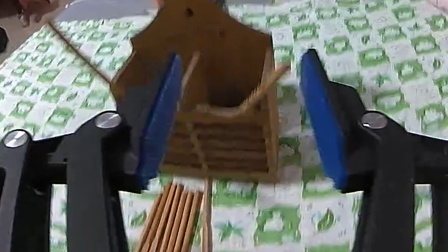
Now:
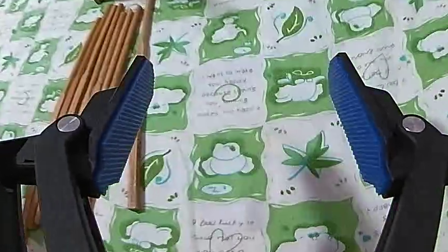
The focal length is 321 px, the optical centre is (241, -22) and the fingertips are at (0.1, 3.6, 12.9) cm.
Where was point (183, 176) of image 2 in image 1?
out of view
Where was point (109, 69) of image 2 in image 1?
[177, 242]
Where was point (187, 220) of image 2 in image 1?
out of view
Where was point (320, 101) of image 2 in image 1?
out of view
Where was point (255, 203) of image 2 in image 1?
out of view
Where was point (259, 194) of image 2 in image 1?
out of view
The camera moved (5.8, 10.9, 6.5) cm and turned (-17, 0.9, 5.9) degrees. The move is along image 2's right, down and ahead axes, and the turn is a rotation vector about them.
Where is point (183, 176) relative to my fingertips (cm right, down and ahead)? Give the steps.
Same point in image 1: out of view, so can't triangulate
Estimated depth: about 15.4 cm
Right of the camera: about -3.3 cm
Down from the camera: about 11.2 cm
Offset = (right, down, depth) - fingertips = (-3.3, 11.2, 15.4) - (0.1, 3.6, 12.9) = (-3.4, 7.6, 2.5) cm
Between the fingers? no
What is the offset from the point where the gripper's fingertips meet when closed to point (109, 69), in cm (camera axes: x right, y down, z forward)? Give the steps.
Same point in image 1: (177, 242)
Lens distortion: large, but it has little effect on this depth
With the camera's turn undone = (177, 242) rotated by (17, -0.9, -5.9) degrees = (201, 115)
Parallax in x = 201 - 109 = 92 px
Pixels from centre = 201 - 241 = -40 px
Depth = (focal length * move right - pixels from centre * move ahead) / parallax = (321 * 5.8 - (-40) * 6.5) / 92 = (1861.8 - (-260)) / 92 = 2121.8 / 92 = 23.1 cm
Right of the camera: about -10.5 cm
Down from the camera: about 7.2 cm
Offset = (right, down, depth) - fingertips = (-10.5, 7.2, 23.1) - (0.1, 3.6, 12.9) = (-10.6, 3.6, 10.2) cm
Between the fingers? no
